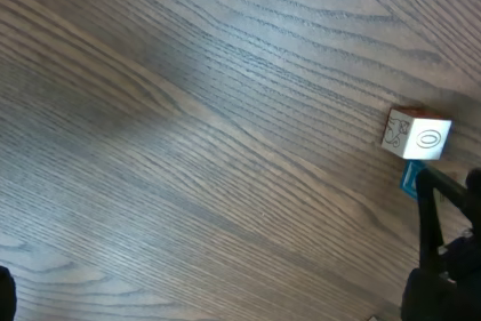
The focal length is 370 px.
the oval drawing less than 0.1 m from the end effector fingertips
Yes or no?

no

